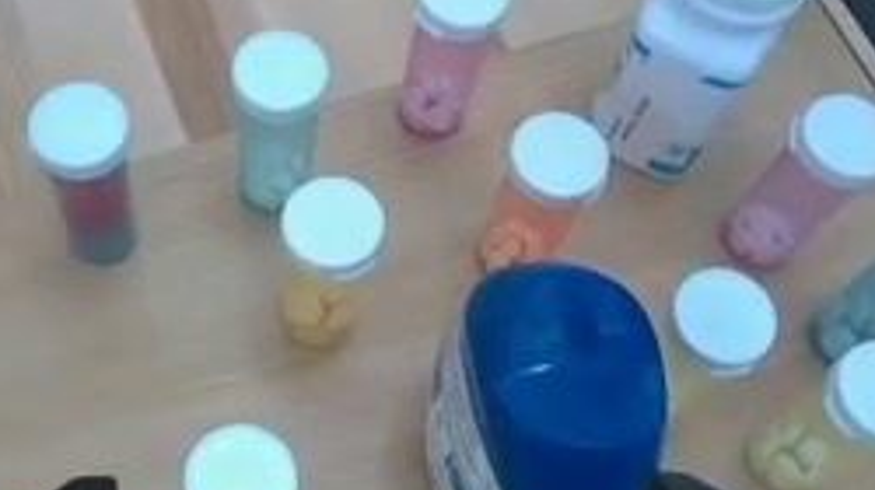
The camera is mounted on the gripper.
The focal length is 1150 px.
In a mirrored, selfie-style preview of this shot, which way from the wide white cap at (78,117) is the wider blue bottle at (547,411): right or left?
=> left
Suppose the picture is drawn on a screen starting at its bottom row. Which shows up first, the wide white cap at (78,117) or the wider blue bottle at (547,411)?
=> the wider blue bottle
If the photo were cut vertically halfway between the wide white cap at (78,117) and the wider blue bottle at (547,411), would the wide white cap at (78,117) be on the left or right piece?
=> left
